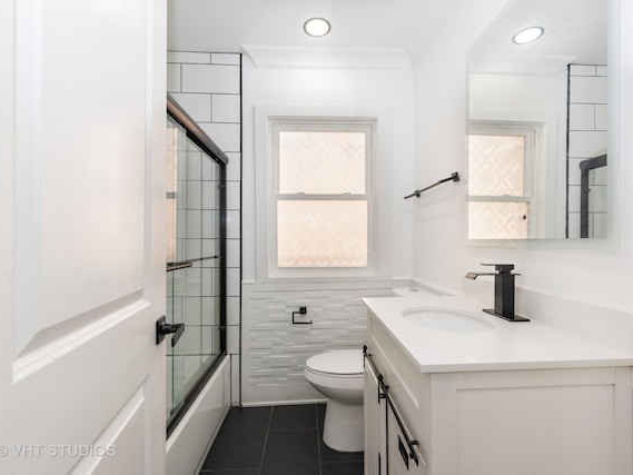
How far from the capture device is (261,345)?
1.97 m

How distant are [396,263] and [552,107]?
1.27 metres

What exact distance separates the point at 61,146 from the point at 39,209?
10cm

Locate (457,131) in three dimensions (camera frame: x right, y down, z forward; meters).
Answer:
(0.71, -0.53, 1.50)

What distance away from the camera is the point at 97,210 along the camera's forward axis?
0.50m

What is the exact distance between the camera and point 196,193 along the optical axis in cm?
157

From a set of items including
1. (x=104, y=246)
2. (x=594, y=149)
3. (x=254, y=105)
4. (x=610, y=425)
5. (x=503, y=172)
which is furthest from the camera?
(x=254, y=105)

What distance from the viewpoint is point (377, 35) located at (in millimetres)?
1820

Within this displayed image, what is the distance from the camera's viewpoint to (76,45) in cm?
45

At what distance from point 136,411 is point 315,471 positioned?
3.72ft

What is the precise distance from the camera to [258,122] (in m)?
1.96

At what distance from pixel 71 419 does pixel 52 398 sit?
2.5 inches

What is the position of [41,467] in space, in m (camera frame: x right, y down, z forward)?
(-0.36, 0.30, 0.39)

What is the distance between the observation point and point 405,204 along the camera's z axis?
205 centimetres

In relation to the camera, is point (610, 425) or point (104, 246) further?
point (610, 425)

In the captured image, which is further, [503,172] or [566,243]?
[503,172]

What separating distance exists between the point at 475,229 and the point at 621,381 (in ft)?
2.43

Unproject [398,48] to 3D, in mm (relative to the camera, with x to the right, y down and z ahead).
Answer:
(537, -1236, 1958)

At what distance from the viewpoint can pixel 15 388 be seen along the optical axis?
0.35m

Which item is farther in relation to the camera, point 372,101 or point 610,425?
point 372,101

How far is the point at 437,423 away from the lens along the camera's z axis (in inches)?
25.1

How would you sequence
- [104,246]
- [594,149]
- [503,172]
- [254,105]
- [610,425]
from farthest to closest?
[254,105]
[503,172]
[594,149]
[610,425]
[104,246]

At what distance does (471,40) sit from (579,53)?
651 mm
